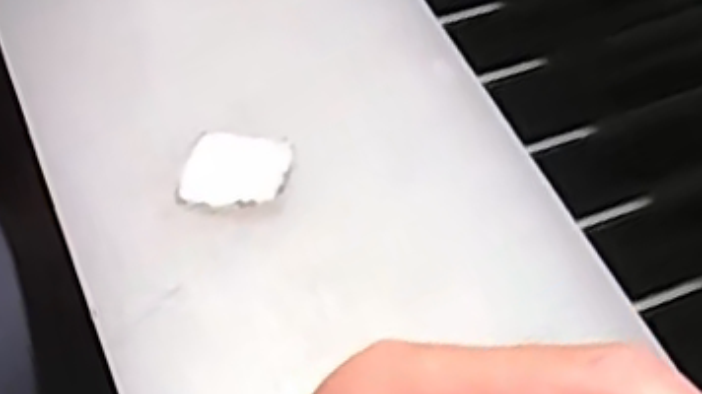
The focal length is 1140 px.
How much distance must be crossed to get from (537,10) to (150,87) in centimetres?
27.9

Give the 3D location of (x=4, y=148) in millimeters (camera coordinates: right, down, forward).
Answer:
(-262, -36, 875)

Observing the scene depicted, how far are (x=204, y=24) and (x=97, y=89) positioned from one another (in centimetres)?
7.1

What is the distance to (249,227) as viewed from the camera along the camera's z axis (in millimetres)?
577

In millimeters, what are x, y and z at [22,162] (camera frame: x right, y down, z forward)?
(-252, -26, 887)

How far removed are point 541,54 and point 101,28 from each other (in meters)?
0.28

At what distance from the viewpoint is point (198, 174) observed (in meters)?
0.59

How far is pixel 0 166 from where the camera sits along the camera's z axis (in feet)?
2.90

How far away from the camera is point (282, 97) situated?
623 millimetres

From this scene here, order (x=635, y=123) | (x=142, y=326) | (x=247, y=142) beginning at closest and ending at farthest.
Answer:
(x=142, y=326)
(x=247, y=142)
(x=635, y=123)

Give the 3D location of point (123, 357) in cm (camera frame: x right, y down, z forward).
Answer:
(-10.6, 7.5, 53.1)

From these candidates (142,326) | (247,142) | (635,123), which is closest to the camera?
(142,326)

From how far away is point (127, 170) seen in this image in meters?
0.60

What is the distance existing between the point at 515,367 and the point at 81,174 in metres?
0.44

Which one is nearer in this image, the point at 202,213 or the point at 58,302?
the point at 202,213

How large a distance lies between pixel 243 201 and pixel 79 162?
0.10 meters

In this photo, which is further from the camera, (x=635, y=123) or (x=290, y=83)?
(x=635, y=123)

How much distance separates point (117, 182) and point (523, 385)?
0.43m

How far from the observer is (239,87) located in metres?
0.63

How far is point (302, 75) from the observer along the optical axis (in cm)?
63.1

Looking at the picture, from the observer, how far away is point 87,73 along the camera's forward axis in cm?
65.0

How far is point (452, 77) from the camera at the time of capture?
2.123 feet
